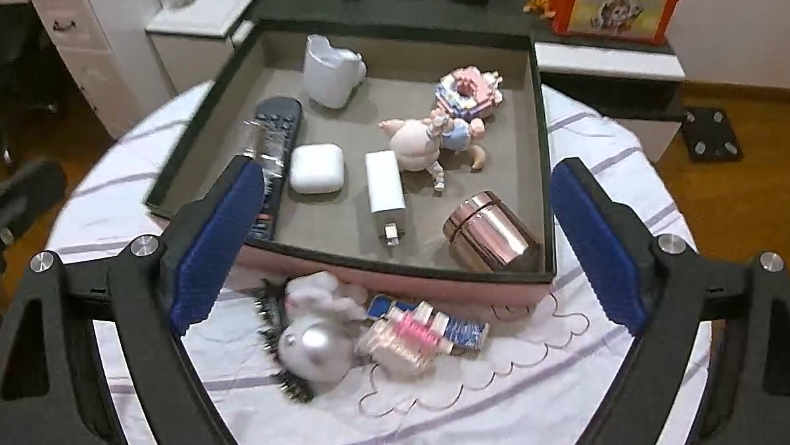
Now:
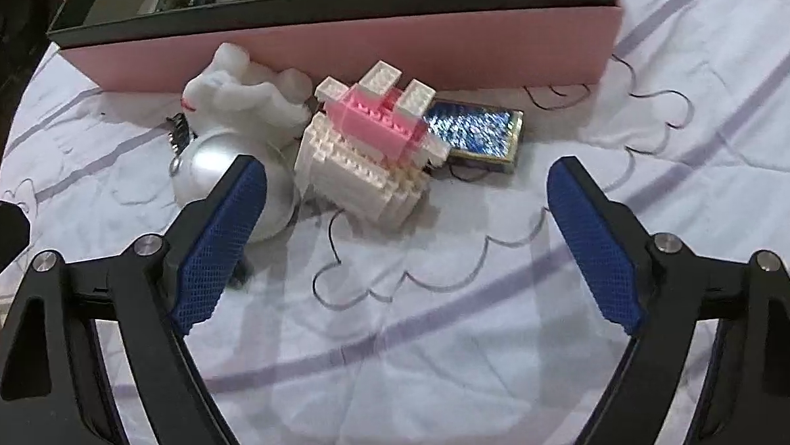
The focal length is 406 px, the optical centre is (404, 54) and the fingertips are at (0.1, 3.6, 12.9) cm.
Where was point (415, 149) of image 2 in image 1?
[435, 347]
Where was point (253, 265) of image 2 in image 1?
[318, 391]
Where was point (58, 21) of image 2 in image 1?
[150, 195]
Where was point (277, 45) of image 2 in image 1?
[351, 274]
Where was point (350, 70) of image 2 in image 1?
[394, 291]
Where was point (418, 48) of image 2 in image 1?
[437, 291]
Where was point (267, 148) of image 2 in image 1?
[343, 331]
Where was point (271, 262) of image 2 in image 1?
[331, 390]
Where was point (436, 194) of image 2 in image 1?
[436, 361]
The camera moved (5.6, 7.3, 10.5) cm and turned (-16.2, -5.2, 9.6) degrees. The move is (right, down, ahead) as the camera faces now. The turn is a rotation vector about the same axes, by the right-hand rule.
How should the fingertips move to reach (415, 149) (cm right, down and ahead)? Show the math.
Same point in image 1: (435, 347)
Lens distortion: too large to triangulate
Estimated depth ≈ 11.4 cm
Right of the camera = (x - centre x) · depth / focal length = (415 - 404) · 11.4 / 406 = 0.3 cm
Down from the camera = (y - centre y) · depth / focal length = (149 - 54) · 11.4 / 406 = 2.7 cm
Offset = (right, down, depth) - fingertips = (0.3, 2.7, 11.4) - (0.1, 3.6, 12.9) = (0.2, -0.9, -1.5) cm
Between the fingers? maybe
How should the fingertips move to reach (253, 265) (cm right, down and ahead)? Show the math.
Same point in image 1: (318, 391)
Lens distortion: too large to triangulate
Estimated depth ≈ 13.5 cm
Right of the camera ≈ -5.9 cm
Down from the camera ≈ 8.2 cm
Offset = (right, down, depth) - fingertips = (-5.9, 8.2, 13.5) - (0.1, 3.6, 12.9) = (-6.0, 4.6, 0.6) cm
Between the fingers? no
